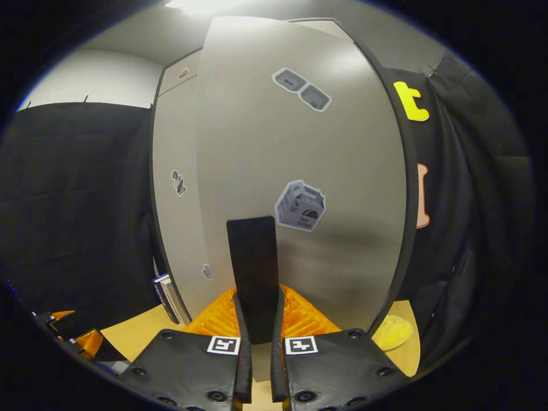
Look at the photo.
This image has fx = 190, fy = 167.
**Tell me the distance from the viewpoint to pixel 342,296. (Unit: centimetres)**
approx. 14.5 cm

**How far into the scene is pixel 345,155, counting from the camera (centimetres)?**
approx. 13.8 cm

**Tell me: pixel 149,291 or pixel 323,206, which is nearer the camera?**
pixel 323,206

**Tell me the distance between pixel 346,264 and pixel 323,206. (Unit: centimetres)**
approx. 6.1 cm

**In this picture, how far from the camera is pixel 346,264 (centimetres)?**
approx. 14.3 cm

